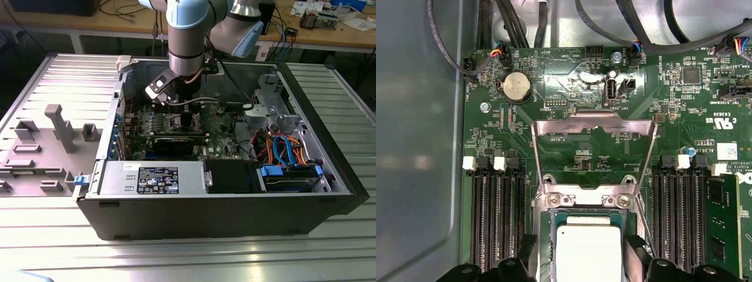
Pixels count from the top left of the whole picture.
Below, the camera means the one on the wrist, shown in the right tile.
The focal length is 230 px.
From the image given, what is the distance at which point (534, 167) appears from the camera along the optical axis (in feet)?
0.538

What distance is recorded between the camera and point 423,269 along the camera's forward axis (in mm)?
129

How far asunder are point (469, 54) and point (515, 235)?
135 mm

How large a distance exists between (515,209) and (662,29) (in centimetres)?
17.4

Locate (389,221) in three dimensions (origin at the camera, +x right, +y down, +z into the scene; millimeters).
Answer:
(-81, 36, 106)

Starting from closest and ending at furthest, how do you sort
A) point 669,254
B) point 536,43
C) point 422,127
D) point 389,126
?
1. point 389,126
2. point 422,127
3. point 669,254
4. point 536,43

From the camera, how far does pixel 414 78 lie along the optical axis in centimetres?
12.1

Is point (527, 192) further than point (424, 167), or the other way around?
point (527, 192)

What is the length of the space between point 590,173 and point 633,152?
33 millimetres

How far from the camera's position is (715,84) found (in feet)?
0.525

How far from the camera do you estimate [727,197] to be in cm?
13.0

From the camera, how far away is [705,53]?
0.531 feet

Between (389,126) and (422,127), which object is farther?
(422,127)

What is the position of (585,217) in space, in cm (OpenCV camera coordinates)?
(1.5, 4.8, 15.4)

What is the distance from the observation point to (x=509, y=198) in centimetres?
16.0

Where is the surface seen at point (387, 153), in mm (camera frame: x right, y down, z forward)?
(-81, 4, 105)

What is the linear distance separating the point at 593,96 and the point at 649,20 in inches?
3.11

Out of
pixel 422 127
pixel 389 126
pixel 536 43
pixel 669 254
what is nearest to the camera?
pixel 389 126

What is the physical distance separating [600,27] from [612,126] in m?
0.085

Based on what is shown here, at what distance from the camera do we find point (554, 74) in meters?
0.167

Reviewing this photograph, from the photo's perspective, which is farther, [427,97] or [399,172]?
[427,97]

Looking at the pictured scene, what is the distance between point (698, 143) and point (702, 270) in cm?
8.9

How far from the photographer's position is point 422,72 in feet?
0.419
